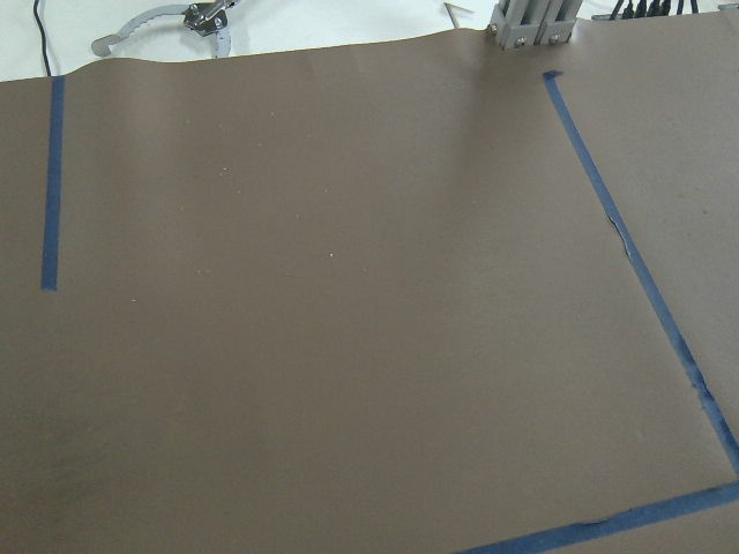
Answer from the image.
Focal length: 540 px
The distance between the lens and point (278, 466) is 0.307 m.
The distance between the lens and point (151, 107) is 0.419 m.
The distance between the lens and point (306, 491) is 0.302 m.
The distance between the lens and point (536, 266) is 0.377 m.
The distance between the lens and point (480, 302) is 0.361 m.
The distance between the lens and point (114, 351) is 0.331 m.
